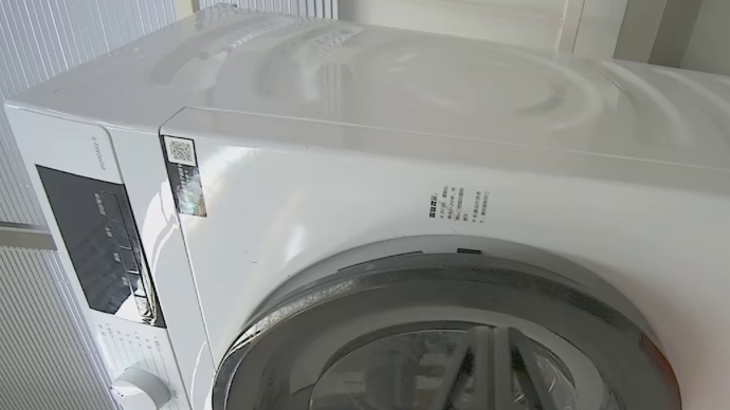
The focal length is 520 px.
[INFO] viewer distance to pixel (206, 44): 66.7 centimetres.
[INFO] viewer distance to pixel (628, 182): 39.3 centimetres.
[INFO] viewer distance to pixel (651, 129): 50.9 centimetres.
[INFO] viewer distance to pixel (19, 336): 209.8 centimetres.
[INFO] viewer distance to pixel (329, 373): 52.7 centimetres.
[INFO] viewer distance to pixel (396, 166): 41.9 centimetres.
